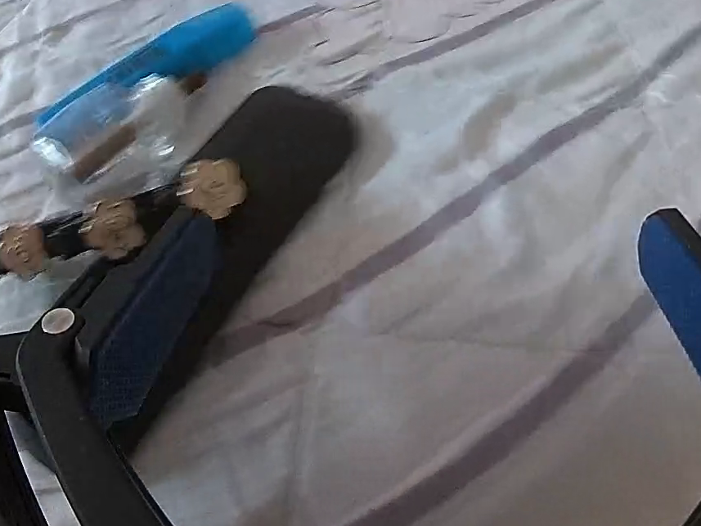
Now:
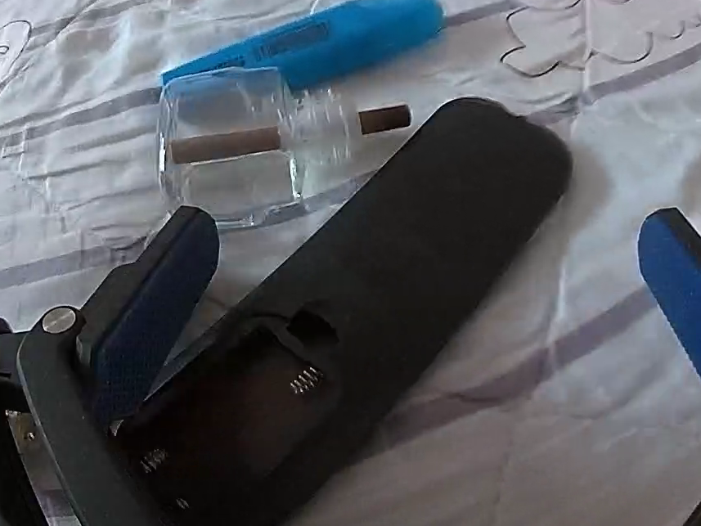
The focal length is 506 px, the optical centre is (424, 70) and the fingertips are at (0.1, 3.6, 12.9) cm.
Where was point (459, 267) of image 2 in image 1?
[258, 217]
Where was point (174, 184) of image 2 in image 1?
[50, 184]
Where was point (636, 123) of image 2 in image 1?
[426, 89]
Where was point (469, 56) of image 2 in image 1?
[280, 54]
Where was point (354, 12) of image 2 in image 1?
[183, 31]
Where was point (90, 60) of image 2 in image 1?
out of view
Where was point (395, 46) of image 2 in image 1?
[219, 54]
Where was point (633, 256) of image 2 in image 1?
[416, 200]
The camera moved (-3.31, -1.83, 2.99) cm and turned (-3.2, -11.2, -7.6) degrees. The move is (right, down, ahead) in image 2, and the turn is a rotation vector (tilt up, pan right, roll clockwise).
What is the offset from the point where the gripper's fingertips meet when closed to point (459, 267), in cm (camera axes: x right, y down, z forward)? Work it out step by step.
Match in image 1: (258, 217)
Lens distortion: too large to triangulate
Depth ≈ 11.5 cm
Right of the camera ≈ 0.8 cm
Down from the camera ≈ 4.7 cm
From the fingertips = (right, down, depth) - fingertips = (0.8, 4.7, 11.5) - (0.1, 3.6, 12.9) = (0.7, 1.1, -1.4) cm
Between the fingers? yes
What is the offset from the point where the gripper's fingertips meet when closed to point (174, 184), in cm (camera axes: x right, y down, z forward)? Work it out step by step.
Match in image 1: (50, 184)
Lens distortion: large, but it has little effect on this depth
Corrected for the turn = (50, 184) rotated by (3.2, 11.2, 7.6) degrees = (179, 105)
Parallax in y = 105 - 184 = -79 px
Pixels from centre = 105 - 70 = 35 px
Depth = (focal length × move down - pixels from centre × move ahead) / parallax = (506 × (-1.83) - 35 × 2.99) / (-79) = (-925.98 - 104.65) / (-79) = -1030.63 / (-79) = 13.0 cm
Right of the camera ≈ -7.2 cm
Down from the camera ≈ 3.3 cm
From the fingertips = (right, down, depth) - fingertips = (-7.2, 3.3, 13.0) - (0.1, 3.6, 12.9) = (-7.3, -0.3, 0.1) cm
Between the fingers? no
